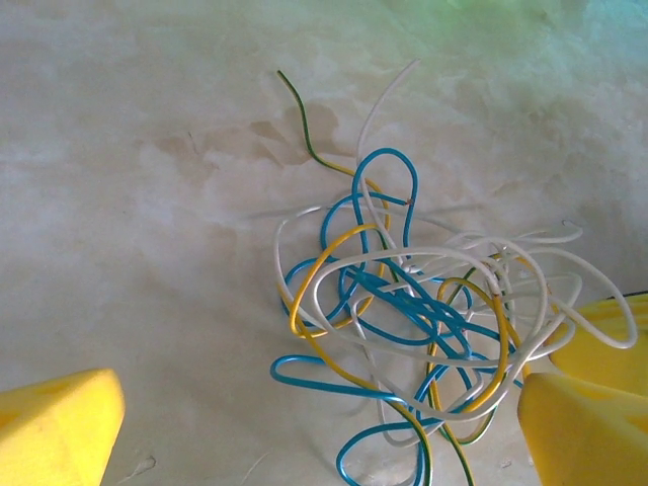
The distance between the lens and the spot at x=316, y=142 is 166 millimeters.
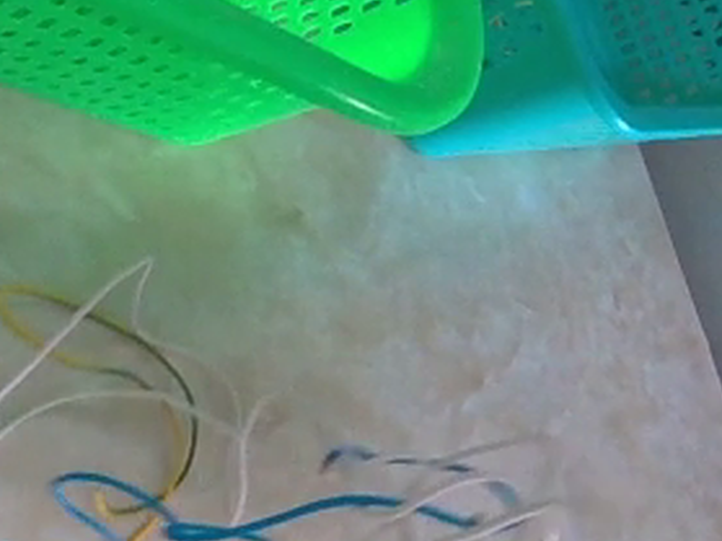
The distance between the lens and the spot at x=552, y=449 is 481 millimeters.
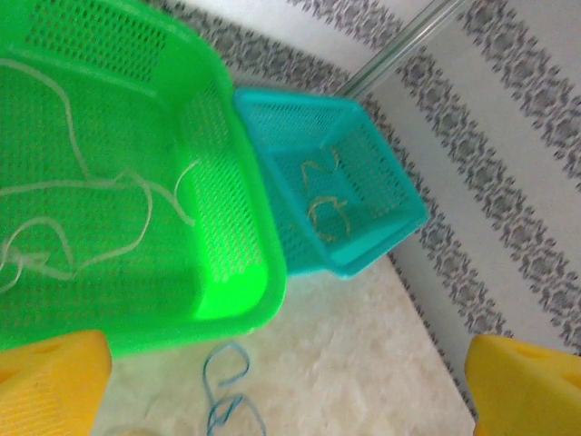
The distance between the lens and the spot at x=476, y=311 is 665 millimeters.
